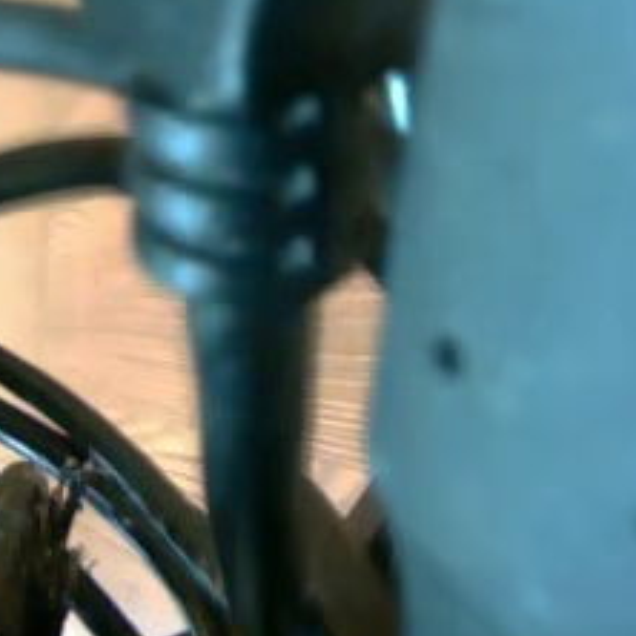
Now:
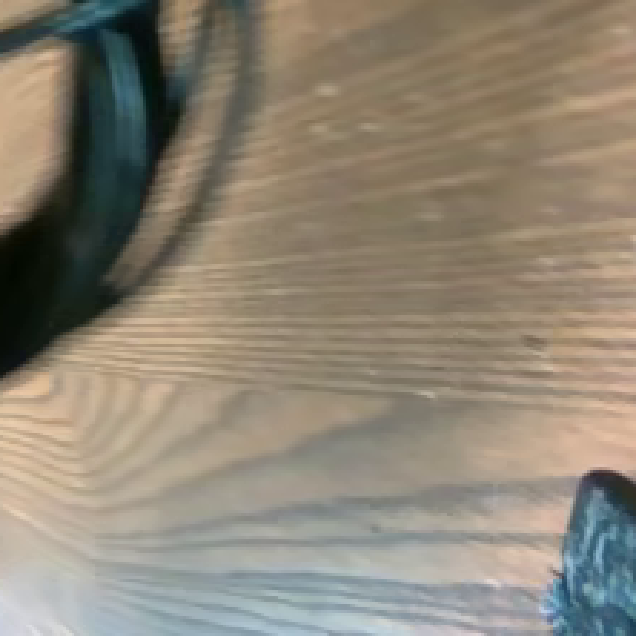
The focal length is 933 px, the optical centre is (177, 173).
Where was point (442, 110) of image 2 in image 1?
out of view
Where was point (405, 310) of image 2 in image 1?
out of view
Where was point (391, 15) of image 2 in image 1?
out of view
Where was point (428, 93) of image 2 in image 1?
out of view
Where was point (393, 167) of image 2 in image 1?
out of view
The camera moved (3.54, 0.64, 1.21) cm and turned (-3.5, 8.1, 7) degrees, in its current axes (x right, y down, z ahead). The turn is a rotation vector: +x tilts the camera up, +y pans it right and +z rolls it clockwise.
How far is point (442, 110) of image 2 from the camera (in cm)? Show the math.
In image 1: out of view, so can't triangulate
Estimated depth ~ 20.7 cm
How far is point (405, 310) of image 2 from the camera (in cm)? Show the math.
In image 1: out of view, so can't triangulate
Estimated depth ~ 22.0 cm
